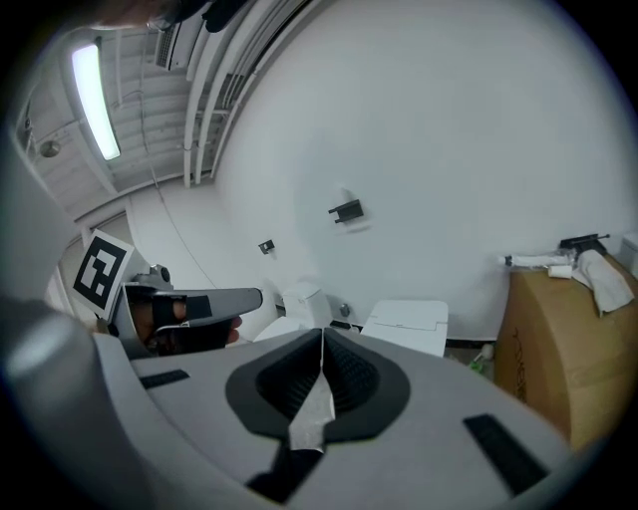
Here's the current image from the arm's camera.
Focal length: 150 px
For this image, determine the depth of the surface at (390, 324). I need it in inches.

approximately 26.6 inches

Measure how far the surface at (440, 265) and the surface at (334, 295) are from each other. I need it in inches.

approximately 34.2 inches

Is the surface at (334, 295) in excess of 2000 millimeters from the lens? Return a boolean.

false

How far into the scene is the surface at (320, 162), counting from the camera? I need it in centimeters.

approximately 85.9 centimeters

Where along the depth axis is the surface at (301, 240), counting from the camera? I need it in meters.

approximately 1.284 meters

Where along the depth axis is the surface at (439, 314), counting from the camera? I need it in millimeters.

approximately 577 millimeters

